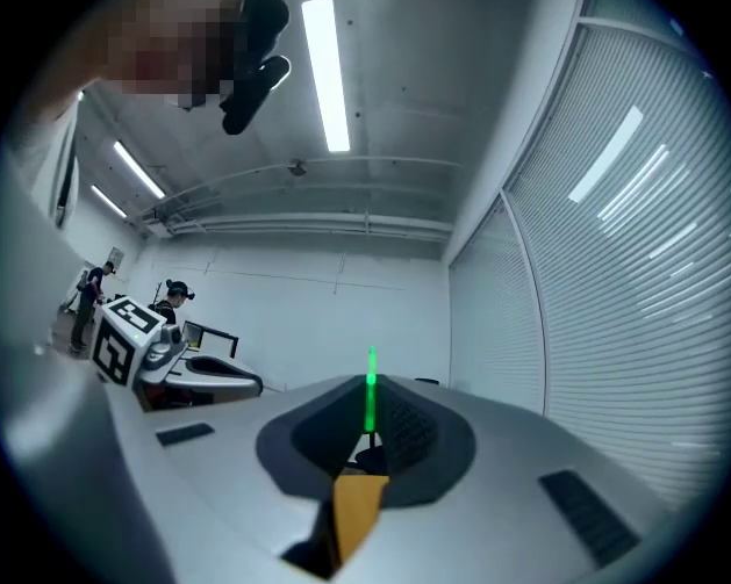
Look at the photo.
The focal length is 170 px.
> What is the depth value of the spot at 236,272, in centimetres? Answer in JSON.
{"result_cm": 248.7}
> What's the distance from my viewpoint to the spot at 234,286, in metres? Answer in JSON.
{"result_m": 2.386}
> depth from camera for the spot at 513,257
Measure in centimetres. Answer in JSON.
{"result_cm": 83.4}
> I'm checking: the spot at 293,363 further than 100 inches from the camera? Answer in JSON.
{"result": false}
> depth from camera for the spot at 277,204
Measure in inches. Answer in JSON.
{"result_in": 103.9}
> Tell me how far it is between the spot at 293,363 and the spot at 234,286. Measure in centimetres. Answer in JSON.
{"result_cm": 160.5}
